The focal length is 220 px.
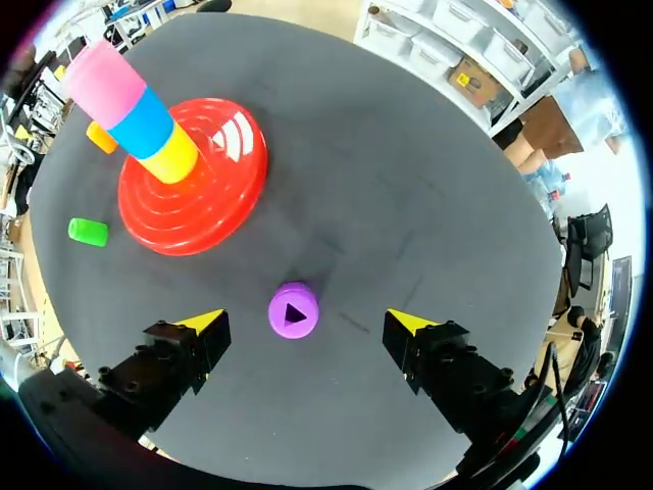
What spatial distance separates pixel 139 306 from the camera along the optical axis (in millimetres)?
161

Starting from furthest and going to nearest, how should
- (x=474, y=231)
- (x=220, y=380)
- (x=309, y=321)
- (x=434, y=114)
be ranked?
(x=434, y=114), (x=474, y=231), (x=220, y=380), (x=309, y=321)

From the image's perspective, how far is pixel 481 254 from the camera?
0.188 m

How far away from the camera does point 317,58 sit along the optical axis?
0.719ft

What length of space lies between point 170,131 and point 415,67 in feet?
4.832

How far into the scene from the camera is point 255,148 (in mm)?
172

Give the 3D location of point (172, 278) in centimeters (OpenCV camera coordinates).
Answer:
(-13.3, 3.7, 16.9)

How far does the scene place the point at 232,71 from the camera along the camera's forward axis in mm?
210

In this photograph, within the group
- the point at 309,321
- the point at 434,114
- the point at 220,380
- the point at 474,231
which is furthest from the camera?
the point at 434,114

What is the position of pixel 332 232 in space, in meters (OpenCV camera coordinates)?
(0.015, -0.005, 0.184)

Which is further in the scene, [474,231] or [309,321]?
[474,231]

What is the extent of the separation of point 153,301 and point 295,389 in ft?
0.524

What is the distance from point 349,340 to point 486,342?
17.4 centimetres

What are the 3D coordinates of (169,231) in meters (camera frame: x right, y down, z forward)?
(-0.122, -0.006, 0.153)

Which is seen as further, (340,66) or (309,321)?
(340,66)

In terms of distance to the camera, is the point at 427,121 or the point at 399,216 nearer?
the point at 399,216

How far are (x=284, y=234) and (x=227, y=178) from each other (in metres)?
0.068

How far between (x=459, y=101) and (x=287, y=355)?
1550 millimetres

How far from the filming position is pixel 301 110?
20.3cm

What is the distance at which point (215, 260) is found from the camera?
0.174 m

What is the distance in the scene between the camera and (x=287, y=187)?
188 millimetres

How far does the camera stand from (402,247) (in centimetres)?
18.5

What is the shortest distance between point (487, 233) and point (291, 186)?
0.225 m
